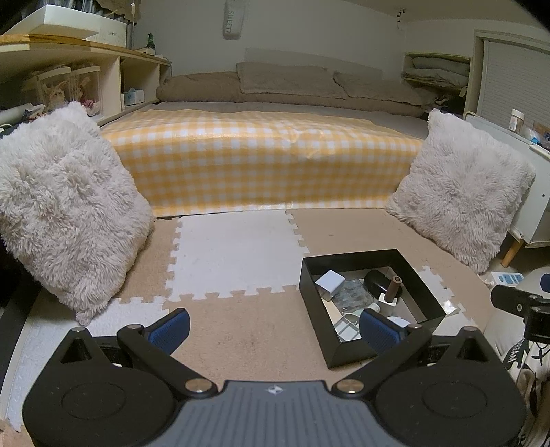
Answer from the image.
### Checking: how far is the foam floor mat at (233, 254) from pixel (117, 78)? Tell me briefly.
Around 85.8 centimetres.

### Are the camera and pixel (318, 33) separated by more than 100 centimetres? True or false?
True

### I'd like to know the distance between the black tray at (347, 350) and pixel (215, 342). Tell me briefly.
Straight line: 19.4 centimetres.

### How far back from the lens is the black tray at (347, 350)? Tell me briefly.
Estimated at 31.2 centimetres.

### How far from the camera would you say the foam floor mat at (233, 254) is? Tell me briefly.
Around 53.8 centimetres.

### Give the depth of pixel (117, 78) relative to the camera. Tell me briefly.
68.3 centimetres from the camera.

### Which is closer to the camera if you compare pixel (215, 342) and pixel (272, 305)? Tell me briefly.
Pixel (215, 342), it seems.

